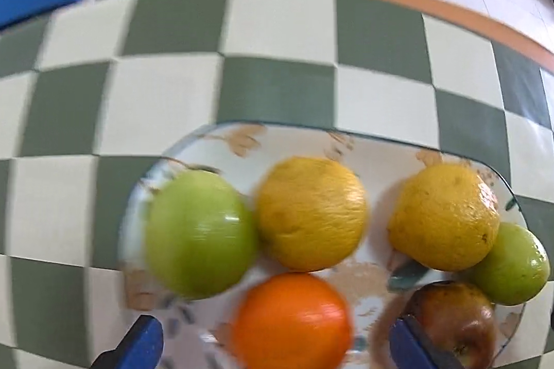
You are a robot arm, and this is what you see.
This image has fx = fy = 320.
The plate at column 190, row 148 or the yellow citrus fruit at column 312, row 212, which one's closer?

The closer one is the yellow citrus fruit.

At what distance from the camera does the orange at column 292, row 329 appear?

5.5 inches, roughly.

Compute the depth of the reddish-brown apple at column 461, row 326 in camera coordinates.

Its depth is about 5.4 inches.

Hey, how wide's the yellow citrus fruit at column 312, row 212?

I'd say 2.1 inches.

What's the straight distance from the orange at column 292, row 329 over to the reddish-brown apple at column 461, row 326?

The distance is about 3.5 inches.

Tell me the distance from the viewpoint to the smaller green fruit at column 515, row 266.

About 5.7 inches from the camera.

